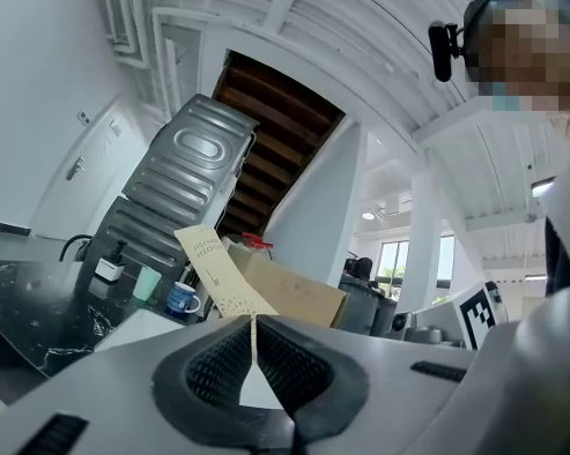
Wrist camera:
(1) please estimate depth for the point at <206, 162>
Answer in a sentence.
Solution: It's 0.87 metres away.
(2) How far apart, point to point, are the point at <350, 316> and the point at <280, 202>? Tell me briefly.
Solution: Close to 1.58 metres.
(3) i need the depth for the point at <332, 169>
Tell me briefly.
Solution: Estimated at 1.67 metres.
(4) What's farther from the viewpoint: the point at <280, 202> or the point at <140, 215>? Answer in a sentence.
Solution: That's the point at <280, 202>.
(5) Depth estimate for the point at <251, 156>, please. Answer in a sentence.
Solution: The camera is 1.92 metres from the point at <251, 156>.
(6) Compare the depth of the point at <350, 316> and the point at <204, 114>. Which is farther? Answer in a sentence.
Solution: The point at <350, 316> is further.
(7) Give the 3D distance separating the point at <206, 162> and the point at <204, 114>. Answer in a sentence.
Solution: It comes to 0.35 metres.
